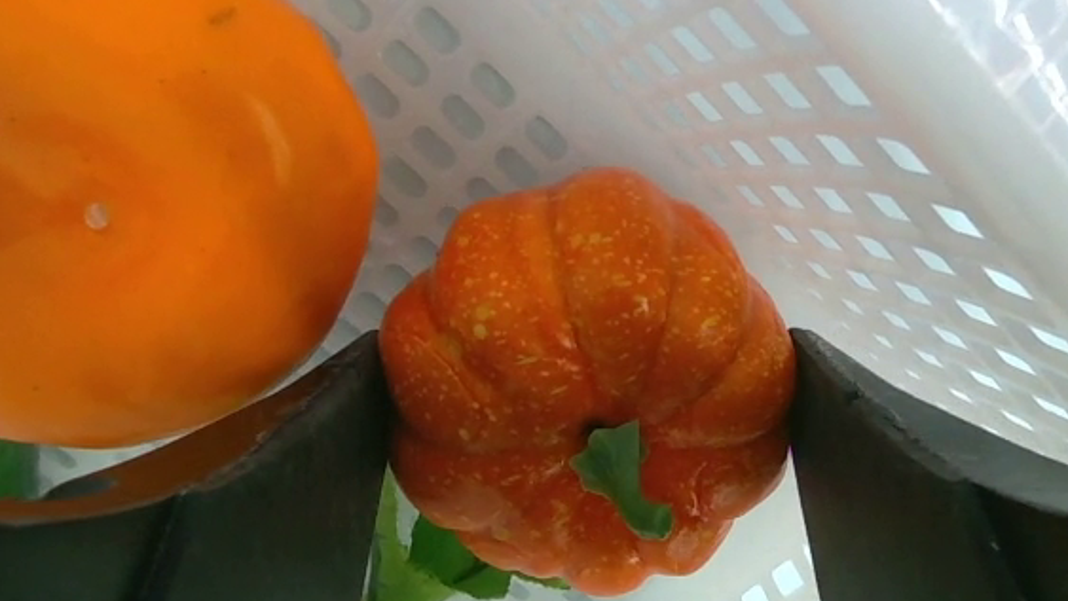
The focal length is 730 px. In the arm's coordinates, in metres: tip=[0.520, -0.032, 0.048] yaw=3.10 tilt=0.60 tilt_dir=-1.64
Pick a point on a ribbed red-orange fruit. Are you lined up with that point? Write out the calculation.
Ribbed red-orange fruit: at (577, 336)
Spot straight below the gripper: (593, 348)
Error right in the image ~ -0.003 m
Error up in the image ~ 0.016 m
Image right, in the arm's axes = (cos(yaw), sin(yaw)) = (cos(3.10), sin(3.10)) = (-0.999, 0.042)
Image up, in the arm's axes = (-sin(yaw), cos(yaw)) = (-0.042, -0.999)
Move = error right * image right + error up * image up = -0.003 * (-0.999, 0.042) + 0.016 * (-0.042, -0.999) = (0.002, -0.016) m
Goal = tip + move = (0.520, -0.032) + (0.002, -0.016) = (0.522, -0.048) m
Length of the move = sqrt(0.002**2 + (-0.016)**2) = 0.016 m
Lined up (within 0.02 m)? 0.016 < 0.02, so yes
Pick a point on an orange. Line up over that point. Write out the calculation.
Orange: at (152, 165)
Spot straight below the gripper: (593, 348)
Error right in the image ~ -0.064 m
Error up in the image ~ 0.043 m
Image right, in the arm's axes = (cos(yaw), sin(yaw)) = (cos(3.10), sin(3.10)) = (-0.999, 0.042)
Image up, in the arm's axes = (-sin(yaw), cos(yaw)) = (-0.042, -0.999)
Move = error right * image right + error up * image up = -0.064 * (-0.999, 0.042) + 0.043 * (-0.042, -0.999) = (0.062, -0.046) m
Goal = tip + move = (0.520, -0.032) + (0.062, -0.046) = (0.582, -0.078) m
Length of the move = sqrt(0.062**2 + (-0.046)**2) = 0.077 m
Lined up to begin with (within 0.02 m)? 0.077 >= 0.02, so no
